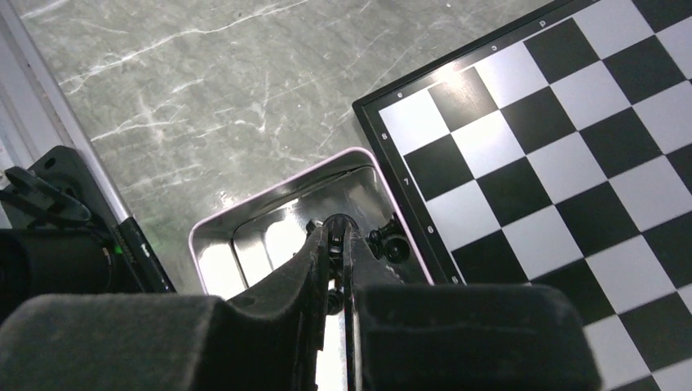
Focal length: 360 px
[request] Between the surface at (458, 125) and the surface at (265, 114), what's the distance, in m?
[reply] roughly 0.134 meters
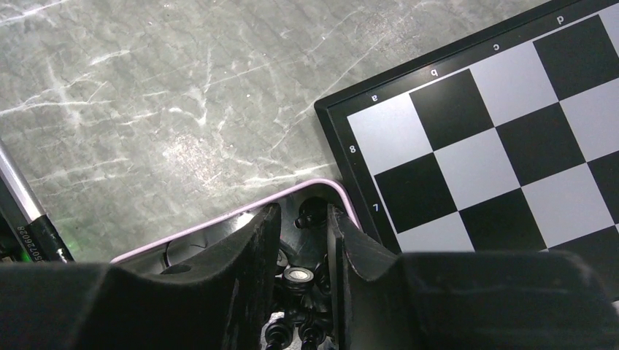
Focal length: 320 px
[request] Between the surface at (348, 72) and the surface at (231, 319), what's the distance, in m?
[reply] roughly 0.146 meters
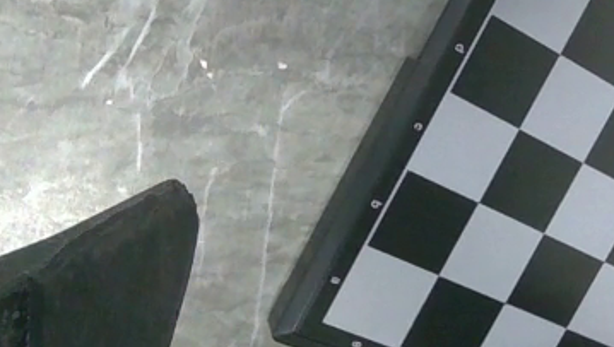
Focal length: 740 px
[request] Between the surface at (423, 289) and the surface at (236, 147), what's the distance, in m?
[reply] roughly 0.087 meters
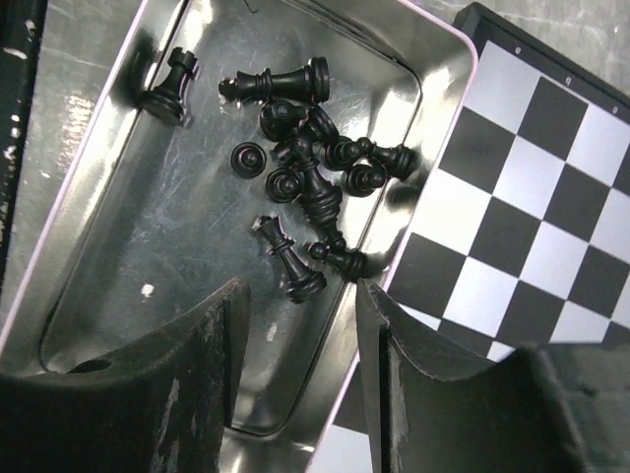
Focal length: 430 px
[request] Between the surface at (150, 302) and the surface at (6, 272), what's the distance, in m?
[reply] roughly 0.058 meters
